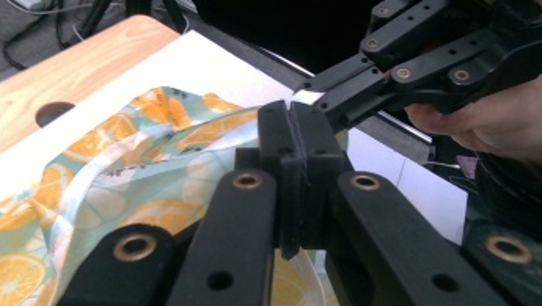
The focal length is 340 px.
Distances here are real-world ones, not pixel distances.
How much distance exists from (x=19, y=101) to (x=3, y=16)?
4.231 feet

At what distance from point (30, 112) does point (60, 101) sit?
3.5 cm

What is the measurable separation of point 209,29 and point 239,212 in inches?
68.23

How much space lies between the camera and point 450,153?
102.1 cm

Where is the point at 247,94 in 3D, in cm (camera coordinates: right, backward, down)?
(-3.6, -51.4, -8.7)

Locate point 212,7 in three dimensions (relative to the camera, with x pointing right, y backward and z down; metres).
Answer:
(-0.268, -1.576, -0.670)

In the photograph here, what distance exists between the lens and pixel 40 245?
286 millimetres

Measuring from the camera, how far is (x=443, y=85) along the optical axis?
150 millimetres

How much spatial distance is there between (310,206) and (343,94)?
0.081 m

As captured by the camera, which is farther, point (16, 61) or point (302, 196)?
point (16, 61)

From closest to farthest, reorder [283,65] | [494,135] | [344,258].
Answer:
[344,258]
[494,135]
[283,65]

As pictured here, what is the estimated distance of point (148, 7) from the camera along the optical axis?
1.527 m

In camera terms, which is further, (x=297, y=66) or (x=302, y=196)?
(x=297, y=66)

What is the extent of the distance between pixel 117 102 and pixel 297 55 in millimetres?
1207

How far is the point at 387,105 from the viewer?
0.513 ft

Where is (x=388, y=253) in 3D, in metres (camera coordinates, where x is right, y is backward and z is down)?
(0.019, -0.055, 0.016)

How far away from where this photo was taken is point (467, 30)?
0.540ft

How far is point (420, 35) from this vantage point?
0.541 feet

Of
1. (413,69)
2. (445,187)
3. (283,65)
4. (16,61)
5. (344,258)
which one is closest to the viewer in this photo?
(344,258)

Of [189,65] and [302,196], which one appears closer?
[302,196]

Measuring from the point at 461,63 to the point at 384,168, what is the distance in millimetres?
359

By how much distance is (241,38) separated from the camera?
1619mm

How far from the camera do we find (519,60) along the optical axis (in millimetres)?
143
